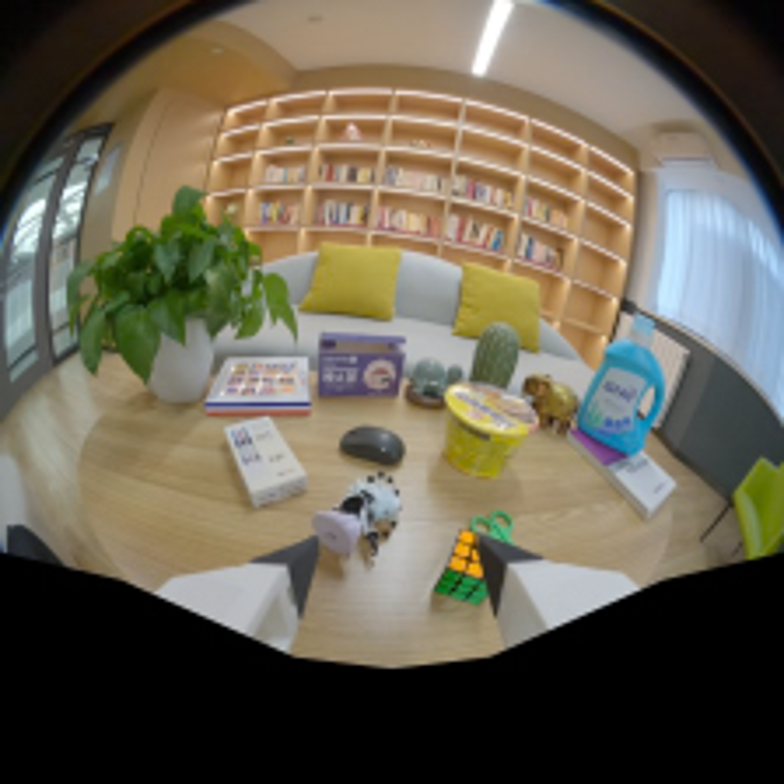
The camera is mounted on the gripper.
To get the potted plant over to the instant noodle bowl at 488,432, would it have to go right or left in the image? right
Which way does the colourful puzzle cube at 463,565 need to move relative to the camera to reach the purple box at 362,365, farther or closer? farther
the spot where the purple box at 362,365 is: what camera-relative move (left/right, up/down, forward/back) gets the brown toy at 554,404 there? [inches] 14.9 in left, then 2.9 in up, then 0.8 in forward
